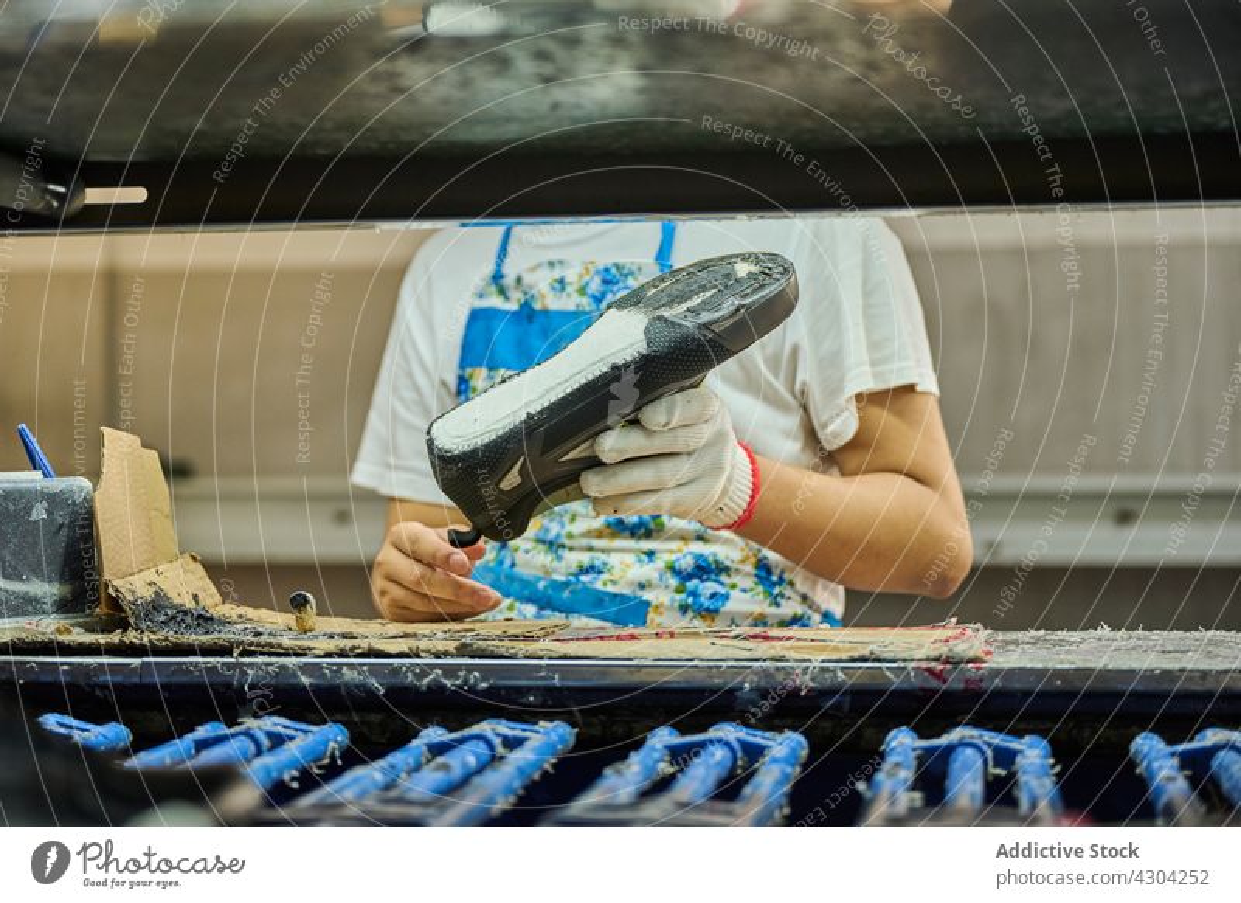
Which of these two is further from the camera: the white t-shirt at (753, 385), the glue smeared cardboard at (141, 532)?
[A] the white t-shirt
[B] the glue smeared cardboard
[A]
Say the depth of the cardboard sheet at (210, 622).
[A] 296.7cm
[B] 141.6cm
[B]
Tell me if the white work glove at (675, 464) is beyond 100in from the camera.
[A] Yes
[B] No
[B]
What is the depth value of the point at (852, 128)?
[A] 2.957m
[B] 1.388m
[B]
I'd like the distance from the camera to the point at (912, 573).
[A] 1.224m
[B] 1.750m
[B]
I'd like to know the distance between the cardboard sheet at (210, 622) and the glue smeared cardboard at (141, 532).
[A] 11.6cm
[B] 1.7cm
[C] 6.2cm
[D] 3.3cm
[A]
